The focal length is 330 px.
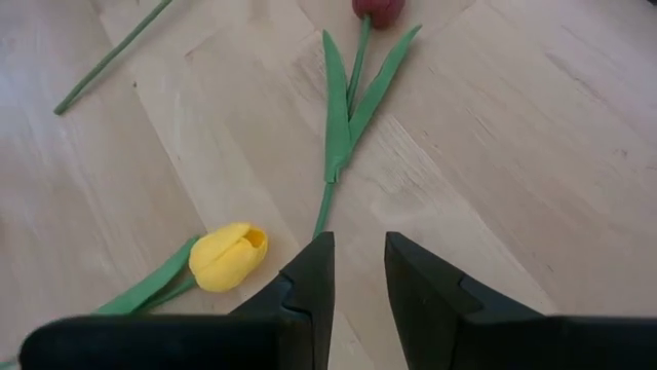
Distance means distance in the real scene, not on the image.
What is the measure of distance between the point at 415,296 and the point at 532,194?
0.140 m

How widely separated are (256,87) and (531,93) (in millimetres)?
179

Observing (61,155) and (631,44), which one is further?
(61,155)

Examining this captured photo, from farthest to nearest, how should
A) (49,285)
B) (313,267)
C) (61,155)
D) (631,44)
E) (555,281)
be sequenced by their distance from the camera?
(61,155), (49,285), (631,44), (555,281), (313,267)

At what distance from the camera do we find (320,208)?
0.202m

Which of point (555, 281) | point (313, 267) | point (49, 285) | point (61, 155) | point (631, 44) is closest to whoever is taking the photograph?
point (313, 267)

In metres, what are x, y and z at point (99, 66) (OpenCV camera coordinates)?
(-0.192, -0.100, 0.273)

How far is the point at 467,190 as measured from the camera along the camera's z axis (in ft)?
0.620

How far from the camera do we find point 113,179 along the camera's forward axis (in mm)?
243

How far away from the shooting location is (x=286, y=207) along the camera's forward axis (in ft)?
0.686

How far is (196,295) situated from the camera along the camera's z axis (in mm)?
205

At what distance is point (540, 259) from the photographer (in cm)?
17.2

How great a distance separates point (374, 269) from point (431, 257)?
10.8 cm

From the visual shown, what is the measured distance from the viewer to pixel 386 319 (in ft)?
0.591

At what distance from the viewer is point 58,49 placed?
29.4cm

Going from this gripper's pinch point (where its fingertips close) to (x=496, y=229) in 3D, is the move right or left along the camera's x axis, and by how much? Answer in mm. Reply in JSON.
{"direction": "right", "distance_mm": 81}

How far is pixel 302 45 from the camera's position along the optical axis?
23.9cm

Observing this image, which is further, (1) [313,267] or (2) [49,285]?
(2) [49,285]

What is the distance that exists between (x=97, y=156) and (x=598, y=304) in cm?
33.4

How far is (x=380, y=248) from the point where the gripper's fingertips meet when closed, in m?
0.085

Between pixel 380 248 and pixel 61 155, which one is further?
pixel 61 155

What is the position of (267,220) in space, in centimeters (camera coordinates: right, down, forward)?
(-3.9, 2.1, 20.9)

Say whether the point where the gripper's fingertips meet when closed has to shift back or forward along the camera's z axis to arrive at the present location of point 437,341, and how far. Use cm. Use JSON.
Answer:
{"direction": "back", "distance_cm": 4.3}

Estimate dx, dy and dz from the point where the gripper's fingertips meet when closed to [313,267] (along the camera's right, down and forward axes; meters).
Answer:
(-0.014, 0.000, -0.033)

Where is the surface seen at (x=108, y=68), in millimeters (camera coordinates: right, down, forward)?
(-186, -99, 275)

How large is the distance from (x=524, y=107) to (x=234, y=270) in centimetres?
18.9

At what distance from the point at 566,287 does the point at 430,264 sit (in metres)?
0.133
